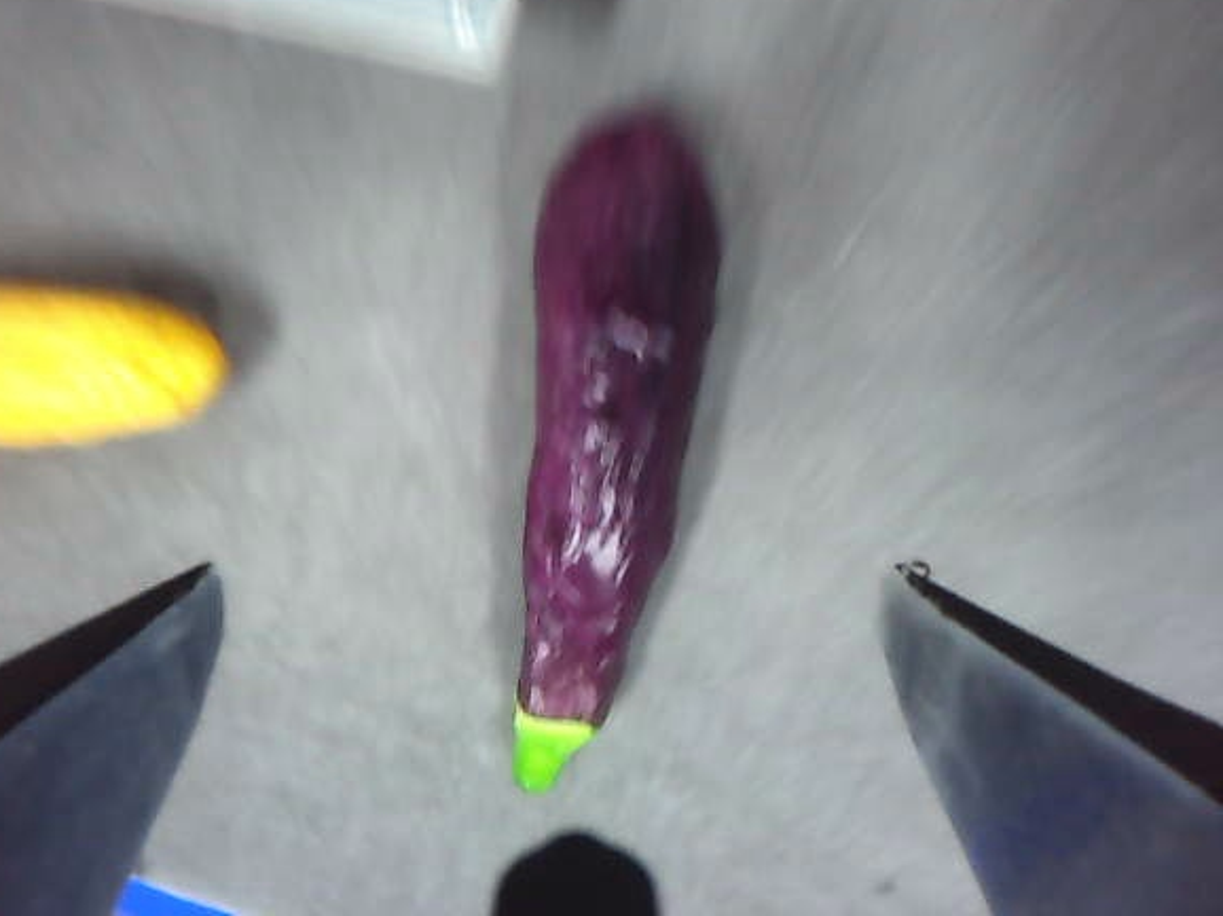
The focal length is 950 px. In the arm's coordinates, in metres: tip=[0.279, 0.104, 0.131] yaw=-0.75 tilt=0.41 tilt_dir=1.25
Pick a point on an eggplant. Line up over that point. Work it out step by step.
Eggplant: at (627, 237)
Where the gripper would land: (628, 516)
Error right in the picture ~ -0.001 m
Error up in the picture ~ 0.064 m
Picture right, in the arm's axes = (cos(yaw), sin(yaw)) = (cos(-0.75), sin(-0.75)) = (0.732, -0.682)
Picture up, in the arm's axes = (-sin(yaw), cos(yaw)) = (0.682, 0.732)
Move = error right * picture right + error up * picture up = -0.001 * (0.732, -0.682) + 0.064 * (0.682, 0.732) = (0.043, 0.048) m
Goal = tip + move = (0.279, 0.104) + (0.043, 0.048) = (0.322, 0.152) m
Length of the move = sqrt(0.043**2 + 0.048**2) = 0.064 m
Lined up already (within 0.02 m)? 0.064 >= 0.02, so no
